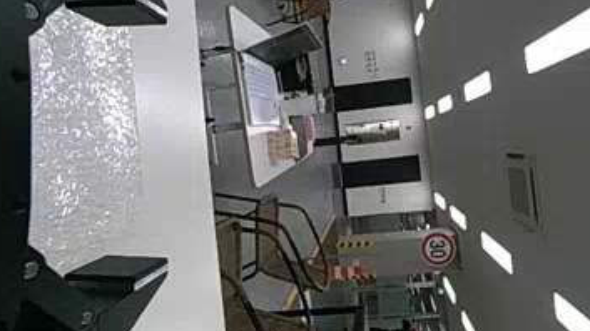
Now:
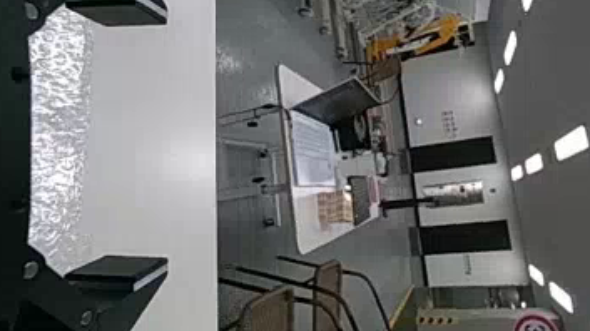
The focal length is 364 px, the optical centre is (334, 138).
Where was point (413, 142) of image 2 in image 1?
[337, 82]
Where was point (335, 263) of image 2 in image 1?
[272, 196]
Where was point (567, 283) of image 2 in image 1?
[464, 205]
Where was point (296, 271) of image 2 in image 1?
[232, 206]
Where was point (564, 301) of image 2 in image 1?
[460, 221]
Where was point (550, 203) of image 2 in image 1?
[456, 139]
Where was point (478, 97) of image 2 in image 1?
[399, 39]
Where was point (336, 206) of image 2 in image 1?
[284, 143]
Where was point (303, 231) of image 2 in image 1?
[256, 166]
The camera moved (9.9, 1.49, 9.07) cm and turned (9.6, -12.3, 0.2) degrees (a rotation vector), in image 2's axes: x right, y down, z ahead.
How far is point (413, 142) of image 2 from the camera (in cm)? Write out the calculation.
In image 1: (337, 82)
Lens distortion: small
Corrected for the turn = (337, 82) rotated by (-9.6, 12.3, -0.2) degrees = (416, 143)
Shift in x = 416 - 413 = 3 px, too small to triangulate
Depth ~ 929.8 cm
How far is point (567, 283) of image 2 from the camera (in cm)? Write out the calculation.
In image 1: (464, 205)
Lens distortion: small
Corrected for the turn = (464, 205) rotated by (-9.6, 12.3, -0.2) degrees = (571, 282)
Shift in x = 571 - 567 = 4 px, too small to triangulate
Depth ~ 565.4 cm
